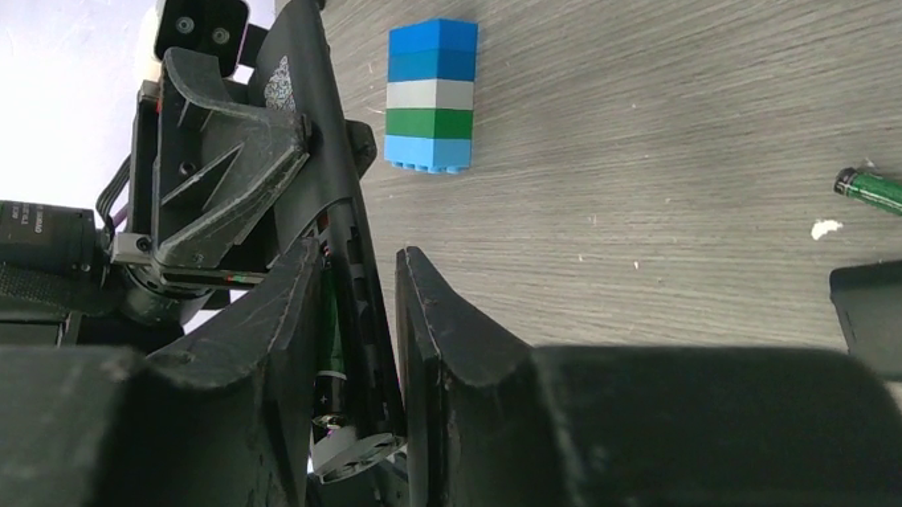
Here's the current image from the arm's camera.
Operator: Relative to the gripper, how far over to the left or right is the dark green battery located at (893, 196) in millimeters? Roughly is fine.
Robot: 174 mm right
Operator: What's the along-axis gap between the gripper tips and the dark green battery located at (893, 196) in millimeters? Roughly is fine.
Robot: 36 mm
